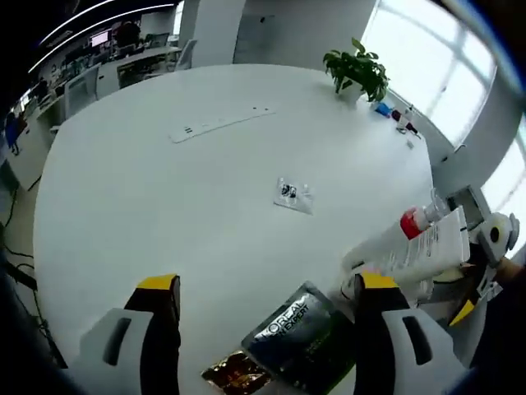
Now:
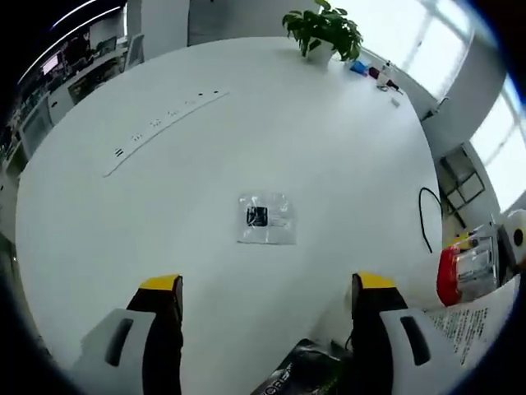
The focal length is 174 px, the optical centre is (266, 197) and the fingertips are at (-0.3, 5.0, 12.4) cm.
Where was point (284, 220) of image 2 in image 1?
[306, 199]
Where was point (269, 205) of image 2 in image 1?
[297, 187]
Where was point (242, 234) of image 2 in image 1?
[278, 198]
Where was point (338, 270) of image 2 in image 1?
[340, 242]
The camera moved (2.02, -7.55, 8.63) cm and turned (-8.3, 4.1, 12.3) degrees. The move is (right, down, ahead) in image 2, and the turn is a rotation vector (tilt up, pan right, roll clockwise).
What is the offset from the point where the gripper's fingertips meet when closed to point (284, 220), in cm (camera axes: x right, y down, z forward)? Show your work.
Match in image 1: (306, 199)
Lens distortion: small
With the camera's turn undone = (306, 199) rotated by (8.3, -4.1, -12.3) degrees = (290, 167)
Shift in y = 167 - 220 = -53 px
Pixels from centre = 167 - 197 = -30 px
Depth = (focal length * move down - pixels from centre * move ahead) / shift = (174 * (-7.55) - (-30) * 8.63) / (-53) = (-1313.7 - (-258.9)) / (-53) = -1054.8 / (-53) = 19.9 cm
Right of the camera = (x - centre x) * depth / focal length = (284 - 266) * 19.9 / 174 = 2.1 cm
Down from the camera = (y - centre y) * depth / focal length = (220 - 197) * 19.9 / 174 = 2.6 cm
Offset = (right, down, depth) - fingertips = (2.1, 2.6, 19.9) - (-0.3, 5.0, 12.4) = (2.4, -2.4, 7.5) cm
If I closed now, would that point be between the fingertips? no
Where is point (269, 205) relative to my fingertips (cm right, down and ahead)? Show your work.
Match in image 1: (297, 187)
Lens distortion: small
With the camera's turn undone = (297, 187) rotated by (8.3, -4.1, -12.3) degrees = (279, 157)
Shift in y = 157 - 205 = -48 px
Pixels from centre = 157 - 197 = -40 px
Depth = (focal length * move down - pixels from centre * move ahead) / shift = (174 * (-7.55) - (-40) * 8.63) / (-48) = (-1313.7 - (-345.2)) / (-48) = -968.5 / (-48) = 20.2 cm
Right of the camera = (x - centre x) * depth / focal length = (269 - 266) * 20.2 / 174 = 0.3 cm
Down from the camera = (y - centre y) * depth / focal length = (205 - 197) * 20.2 / 174 = 0.9 cm
Offset = (right, down, depth) - fingertips = (0.3, 0.9, 20.2) - (-0.3, 5.0, 12.4) = (0.6, -4.1, 7.8) cm
If I closed now, would that point be between the fingertips? no
